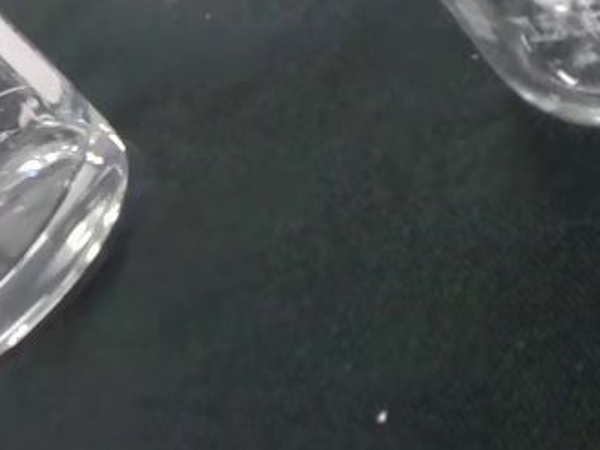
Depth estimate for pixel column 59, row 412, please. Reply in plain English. I'd estimate 6.8 inches.
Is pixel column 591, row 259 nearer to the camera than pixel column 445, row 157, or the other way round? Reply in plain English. The nearer one is pixel column 591, row 259.
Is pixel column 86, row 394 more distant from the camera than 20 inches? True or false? false
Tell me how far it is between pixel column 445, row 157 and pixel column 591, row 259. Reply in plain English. Roughly 1.4 inches.
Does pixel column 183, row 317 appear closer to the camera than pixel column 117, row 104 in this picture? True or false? true
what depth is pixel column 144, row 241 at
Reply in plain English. It's about 7.6 inches away.
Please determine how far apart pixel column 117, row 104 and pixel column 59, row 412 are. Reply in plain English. It's about 3.5 inches.
